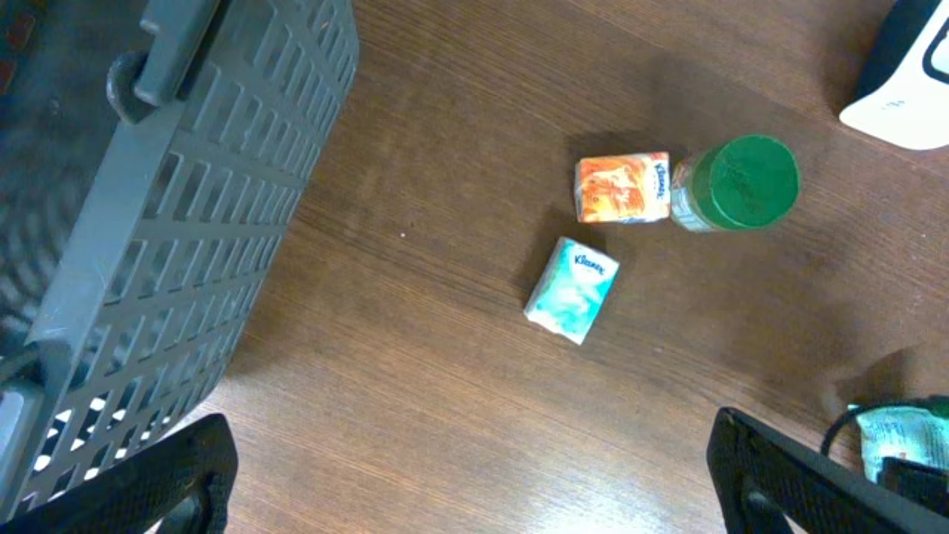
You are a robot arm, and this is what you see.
<question>is the crinkled packet @ (571,289) over 2.6 cm wide
Reply YES or NO.</question>
<answer>YES</answer>
<question>If you measured straight from the white barcode scanner @ (897,111) to the crinkled packet @ (571,289) with a ruler, what would you get? Measure in cm. Tell me briefly.</question>
<answer>Roughly 29.9 cm.</answer>
